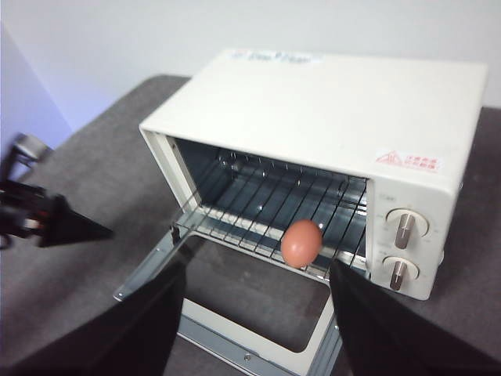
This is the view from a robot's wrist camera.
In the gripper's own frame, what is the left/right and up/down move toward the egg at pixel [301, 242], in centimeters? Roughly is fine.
right 5 / down 13
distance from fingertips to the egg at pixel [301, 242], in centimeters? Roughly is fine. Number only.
28
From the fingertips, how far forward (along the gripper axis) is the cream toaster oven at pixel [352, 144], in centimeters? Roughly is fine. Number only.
23
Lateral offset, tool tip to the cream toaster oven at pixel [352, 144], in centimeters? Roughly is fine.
right 9
